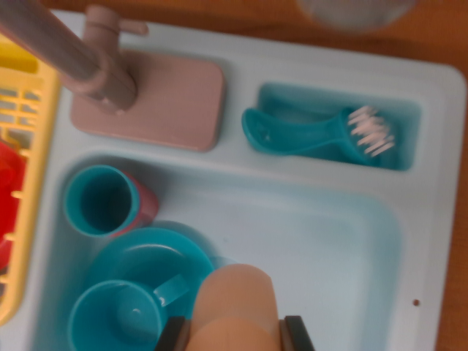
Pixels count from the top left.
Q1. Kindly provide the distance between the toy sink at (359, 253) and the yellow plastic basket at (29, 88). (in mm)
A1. 247

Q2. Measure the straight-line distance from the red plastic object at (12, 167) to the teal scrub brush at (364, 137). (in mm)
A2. 238

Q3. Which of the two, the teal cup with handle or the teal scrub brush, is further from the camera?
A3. teal cup with handle

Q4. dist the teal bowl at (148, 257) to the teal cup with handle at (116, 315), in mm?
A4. 46

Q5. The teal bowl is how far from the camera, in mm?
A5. 317

